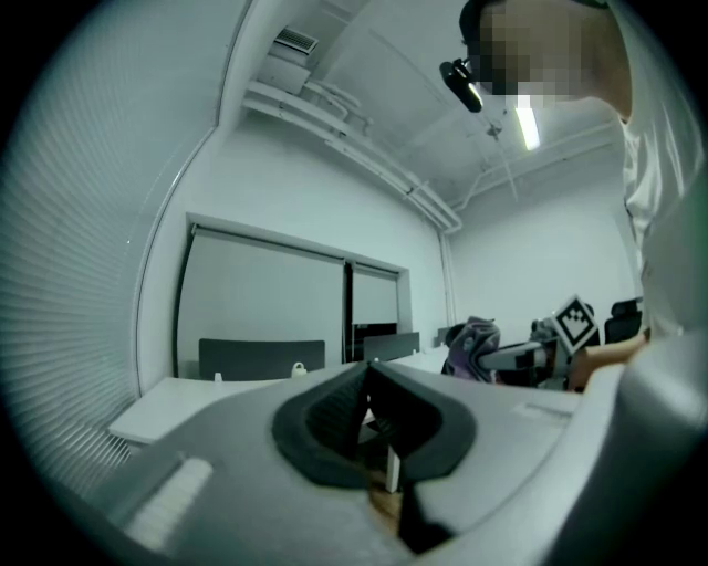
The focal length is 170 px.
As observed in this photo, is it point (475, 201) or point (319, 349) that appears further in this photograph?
point (475, 201)

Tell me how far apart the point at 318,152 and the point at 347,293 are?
63.23 inches

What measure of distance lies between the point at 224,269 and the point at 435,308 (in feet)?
8.471

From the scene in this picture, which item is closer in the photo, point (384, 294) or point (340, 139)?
point (340, 139)

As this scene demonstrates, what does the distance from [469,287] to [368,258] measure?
2127 mm

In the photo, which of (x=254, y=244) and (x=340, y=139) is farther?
(x=340, y=139)

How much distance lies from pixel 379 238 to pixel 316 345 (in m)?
1.322

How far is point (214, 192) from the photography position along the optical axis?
2.938 feet

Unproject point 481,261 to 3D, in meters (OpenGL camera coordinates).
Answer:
(2.140, 0.364, -2.569)

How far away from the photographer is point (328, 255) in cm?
158.3

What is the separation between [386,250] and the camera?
190.7 centimetres

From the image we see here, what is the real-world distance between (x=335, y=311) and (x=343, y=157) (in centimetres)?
181.6

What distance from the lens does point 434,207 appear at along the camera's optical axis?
237.9cm

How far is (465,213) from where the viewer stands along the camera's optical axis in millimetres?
2880

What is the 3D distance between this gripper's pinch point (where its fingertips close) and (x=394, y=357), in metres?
1.676

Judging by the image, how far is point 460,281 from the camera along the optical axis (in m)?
2.841

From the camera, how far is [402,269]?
2091 mm

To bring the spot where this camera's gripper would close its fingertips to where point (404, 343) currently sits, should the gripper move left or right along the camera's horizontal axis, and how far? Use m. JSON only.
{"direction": "right", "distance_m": 0.461}

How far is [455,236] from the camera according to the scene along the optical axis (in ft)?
9.889

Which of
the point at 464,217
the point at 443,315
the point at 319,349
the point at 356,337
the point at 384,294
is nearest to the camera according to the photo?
the point at 319,349

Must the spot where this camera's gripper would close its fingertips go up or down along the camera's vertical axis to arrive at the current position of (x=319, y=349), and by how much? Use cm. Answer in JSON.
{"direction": "down", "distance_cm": 44.7}

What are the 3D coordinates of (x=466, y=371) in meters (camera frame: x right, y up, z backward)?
(0.168, -0.144, -0.222)

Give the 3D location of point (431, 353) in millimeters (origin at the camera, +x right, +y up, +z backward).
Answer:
(846, -849, -1808)

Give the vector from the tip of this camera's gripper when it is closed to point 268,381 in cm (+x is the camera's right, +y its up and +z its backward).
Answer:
(-59.3, -58.2, -77.7)

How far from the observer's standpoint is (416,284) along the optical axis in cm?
214.5

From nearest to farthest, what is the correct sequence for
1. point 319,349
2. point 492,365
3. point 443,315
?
point 492,365 < point 319,349 < point 443,315

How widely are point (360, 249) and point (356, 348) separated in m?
1.023
